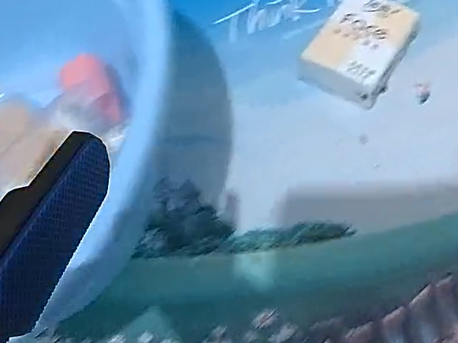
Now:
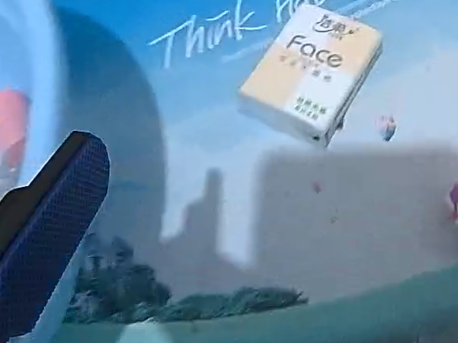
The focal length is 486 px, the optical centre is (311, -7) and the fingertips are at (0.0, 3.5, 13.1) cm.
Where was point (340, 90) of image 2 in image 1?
[386, 57]
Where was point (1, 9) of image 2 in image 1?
out of view
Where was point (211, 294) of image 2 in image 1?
[270, 228]
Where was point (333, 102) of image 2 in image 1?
[380, 66]
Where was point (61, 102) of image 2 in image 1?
[165, 55]
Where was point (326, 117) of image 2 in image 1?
[374, 77]
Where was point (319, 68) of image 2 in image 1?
[368, 39]
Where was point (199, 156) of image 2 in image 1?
[261, 113]
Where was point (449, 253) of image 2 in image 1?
out of view
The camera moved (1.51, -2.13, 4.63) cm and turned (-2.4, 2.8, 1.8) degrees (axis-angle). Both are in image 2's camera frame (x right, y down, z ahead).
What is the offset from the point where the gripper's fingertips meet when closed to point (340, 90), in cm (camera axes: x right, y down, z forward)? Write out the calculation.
Match in image 1: (386, 57)
Lens distortion: small
Without the rotation = (386, 57) rotated by (2.4, -2.8, -1.8) degrees = (363, 34)
Parallax in y = 34 − 90 = -56 px
Pixels from centre = 34 − (-7) = 41 px
Depth = (focal length × move down − pixels from centre × move ahead) ÷ parallax = (486 × (-2.13) − 41 × 4.63) ÷ (-56) = (-1035.18 − 189.83) ÷ (-56) = -1225.01 ÷ (-56) = 21.9 cm
Right of the camera = (x − centre x) × depth ÷ focal length = (340 − 311) × 21.9 ÷ 486 = 1.3 cm
Down from the camera = (y − centre y) × depth ÷ focal length = (90 − (-7)) × 21.9 ÷ 486 = 4.4 cm
From the fingertips = (right, down, depth) − fingertips = (1.3, 4.4, 21.9) − (0.0, 3.5, 13.1) = (1.3, 0.9, 8.8) cm
Between the fingers? no
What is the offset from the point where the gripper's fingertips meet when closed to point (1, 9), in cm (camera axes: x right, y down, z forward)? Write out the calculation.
Match in image 1: out of view, so can't triangulate
Depth by eye ≈ 19.5 cm
Right of the camera ≈ -14.5 cm
Down from the camera ≈ 0.7 cm
From the fingertips = (right, down, depth) − fingertips = (-14.5, 0.7, 19.5) − (0.0, 3.5, 13.1) = (-14.5, -2.8, 6.4) cm
Between the fingers? no
